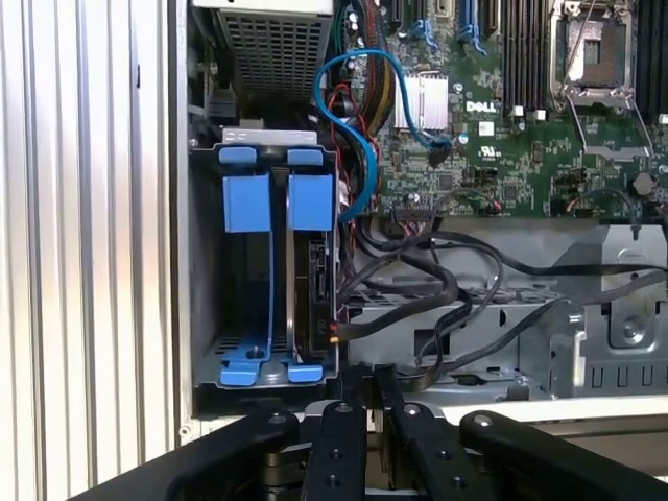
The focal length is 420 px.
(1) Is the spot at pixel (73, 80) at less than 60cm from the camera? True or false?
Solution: True.
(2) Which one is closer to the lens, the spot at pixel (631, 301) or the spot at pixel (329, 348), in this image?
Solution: The spot at pixel (329, 348) is in front.
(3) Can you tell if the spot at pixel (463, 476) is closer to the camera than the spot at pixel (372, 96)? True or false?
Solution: True.
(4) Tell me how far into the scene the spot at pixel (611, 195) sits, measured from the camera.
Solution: Somewhere near 36.5cm.
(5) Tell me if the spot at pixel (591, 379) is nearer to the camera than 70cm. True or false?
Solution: True.
